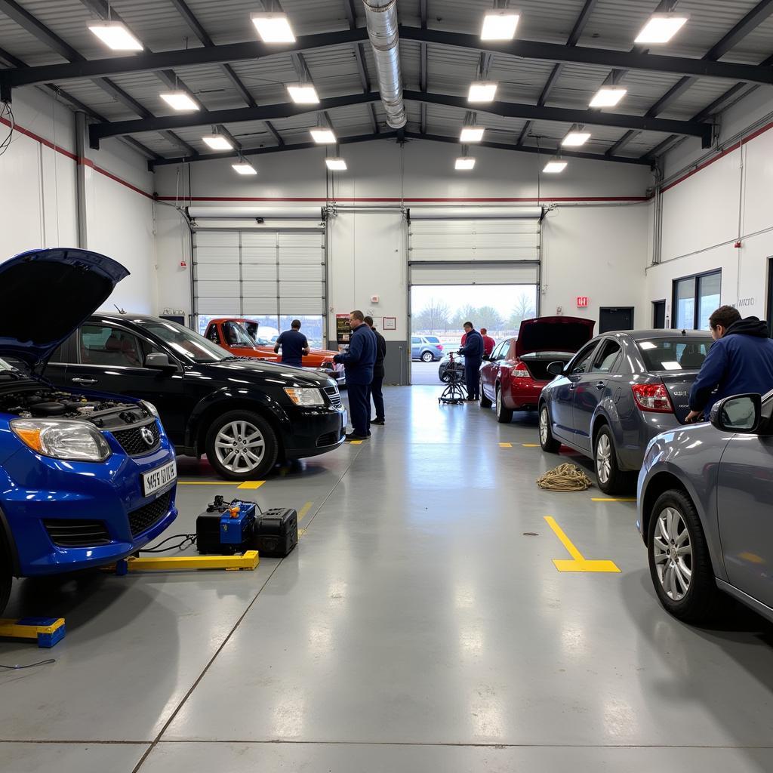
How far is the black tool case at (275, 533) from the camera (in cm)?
390.2
